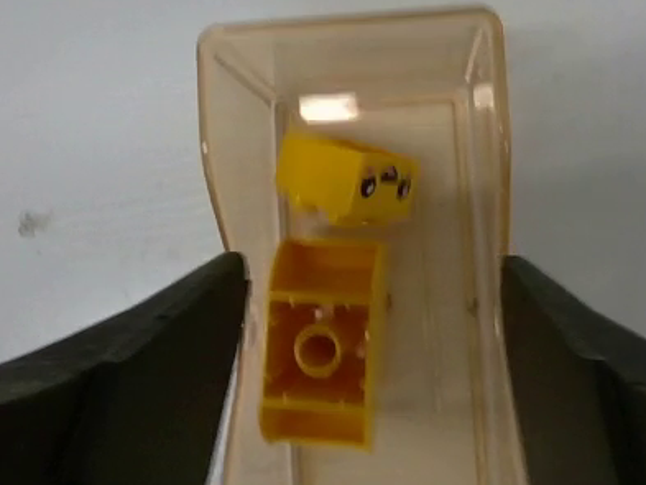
How far is the orange-tan container at pixel (510, 175) from point (63, 7)? Tell me briefly. A string stretched from the orange-tan container at pixel (510, 175) to point (63, 7) would measure 0.176 m.
So how far away from us is point (490, 173) in this picture? Tell me briefly. The camera sees point (490, 173) at a depth of 0.218 m.
How far does the orange-tan container at pixel (510, 175) lie from the point of view of this shot? Tell me briefly. The range from the camera to the orange-tan container at pixel (510, 175) is 0.217 m.
